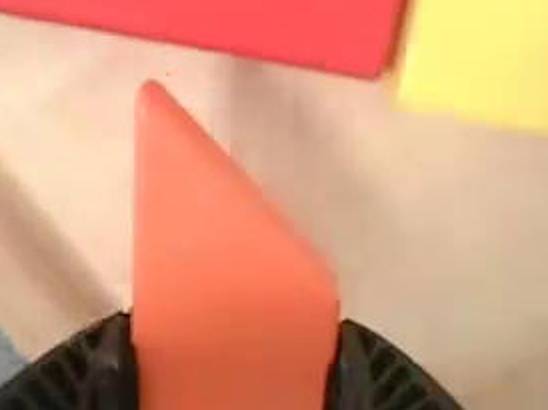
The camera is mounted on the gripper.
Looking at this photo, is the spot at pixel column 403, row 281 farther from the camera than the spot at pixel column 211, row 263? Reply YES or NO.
YES.
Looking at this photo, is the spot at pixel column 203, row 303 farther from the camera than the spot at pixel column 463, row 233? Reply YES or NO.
NO.
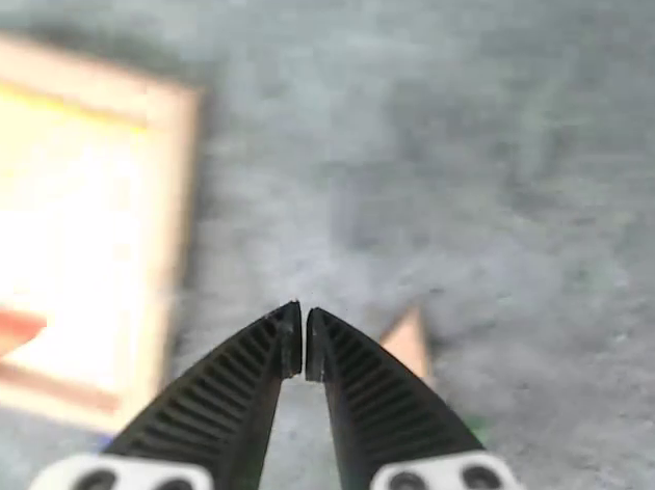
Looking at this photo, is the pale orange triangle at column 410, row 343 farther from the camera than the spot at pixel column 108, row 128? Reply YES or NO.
YES.
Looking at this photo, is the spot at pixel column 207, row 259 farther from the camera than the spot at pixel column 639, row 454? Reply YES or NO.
NO.
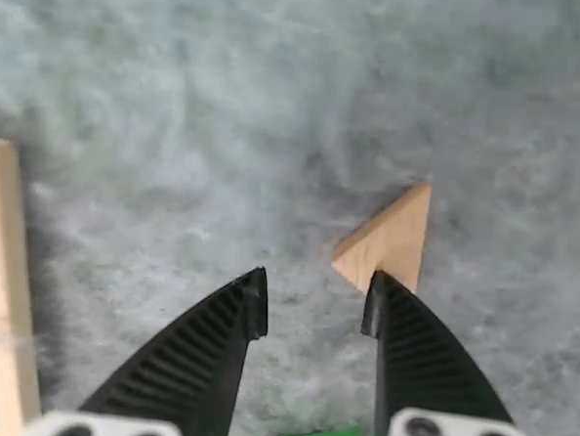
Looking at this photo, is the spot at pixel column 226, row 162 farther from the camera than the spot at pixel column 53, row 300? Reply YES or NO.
NO.
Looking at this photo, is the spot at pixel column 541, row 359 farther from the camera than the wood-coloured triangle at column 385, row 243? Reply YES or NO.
YES.
